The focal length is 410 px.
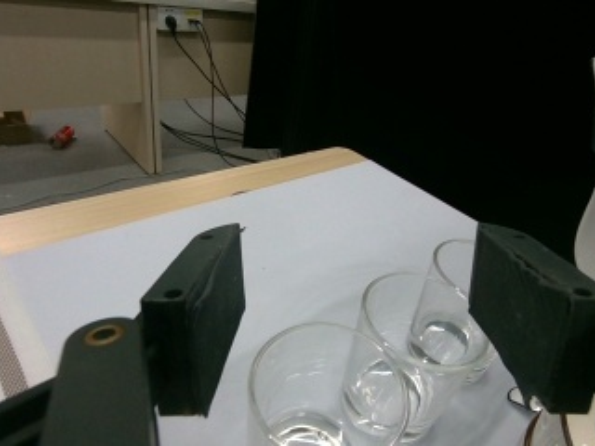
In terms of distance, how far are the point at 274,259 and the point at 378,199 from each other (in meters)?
0.188

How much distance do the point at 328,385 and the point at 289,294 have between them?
12.2cm

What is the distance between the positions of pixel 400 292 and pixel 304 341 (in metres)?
0.081

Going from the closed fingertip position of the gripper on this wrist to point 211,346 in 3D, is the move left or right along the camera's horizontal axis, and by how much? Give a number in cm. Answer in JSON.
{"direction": "left", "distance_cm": 3.5}

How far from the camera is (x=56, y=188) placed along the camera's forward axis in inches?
63.41

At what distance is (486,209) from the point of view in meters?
1.146

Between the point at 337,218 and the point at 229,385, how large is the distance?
0.239 m

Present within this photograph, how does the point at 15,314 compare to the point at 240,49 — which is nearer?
the point at 15,314

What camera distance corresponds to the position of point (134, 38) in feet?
4.838

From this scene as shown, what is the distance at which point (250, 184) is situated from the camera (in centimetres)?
53.5

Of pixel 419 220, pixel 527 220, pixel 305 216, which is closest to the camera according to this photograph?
pixel 305 216

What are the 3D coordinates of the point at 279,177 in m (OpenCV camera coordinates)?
(-0.023, -0.063, 0.564)

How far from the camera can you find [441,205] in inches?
20.49

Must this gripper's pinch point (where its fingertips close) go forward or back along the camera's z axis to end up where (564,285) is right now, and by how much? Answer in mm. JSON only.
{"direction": "back", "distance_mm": 45}

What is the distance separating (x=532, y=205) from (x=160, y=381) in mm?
1168

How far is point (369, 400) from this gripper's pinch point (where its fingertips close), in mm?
134

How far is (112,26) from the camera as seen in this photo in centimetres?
141.1

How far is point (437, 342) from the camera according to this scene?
26.7 cm

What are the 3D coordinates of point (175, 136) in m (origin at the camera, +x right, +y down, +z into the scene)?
(-0.628, -0.449, 2.140)

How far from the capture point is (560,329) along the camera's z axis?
66mm

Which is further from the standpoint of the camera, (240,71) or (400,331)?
(240,71)

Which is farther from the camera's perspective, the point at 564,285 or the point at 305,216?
the point at 305,216

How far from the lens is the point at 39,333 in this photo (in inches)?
11.19

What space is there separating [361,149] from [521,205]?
0.610 m

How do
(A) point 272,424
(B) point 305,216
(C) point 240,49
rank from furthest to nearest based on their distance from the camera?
(C) point 240,49 > (B) point 305,216 > (A) point 272,424

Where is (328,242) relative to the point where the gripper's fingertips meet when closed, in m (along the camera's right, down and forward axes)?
(0.015, 0.013, 0.305)

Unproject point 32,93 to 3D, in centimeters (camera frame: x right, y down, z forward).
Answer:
(-87.0, -42.6, 138.5)
